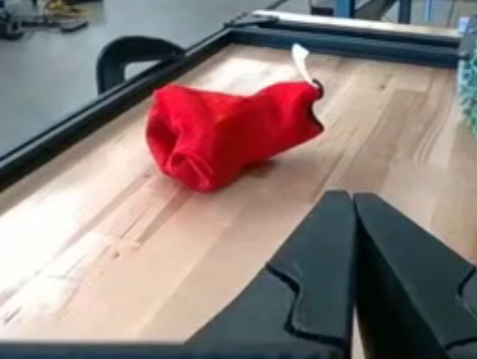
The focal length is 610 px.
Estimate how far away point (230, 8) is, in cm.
467.8
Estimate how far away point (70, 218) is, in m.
0.460
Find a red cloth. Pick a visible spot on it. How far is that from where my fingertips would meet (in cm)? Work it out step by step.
Where the fingertips would meet: pixel (355, 230), depth ≈ 11.0 cm
Red cloth: pixel (216, 134), depth ≈ 48.3 cm
Ahead = object depth − fingertip depth = 48.3 − 11.0 = 37.3 cm
Right of the fingertips ≈ -7.5 cm
Down from the fingertips ≈ -1.1 cm
Straight-line distance = √(ahead² + right² + down²) = √(37.3² + (-7.5)² + (-1.1)²) = 38.1 cm
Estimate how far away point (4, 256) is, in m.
0.416
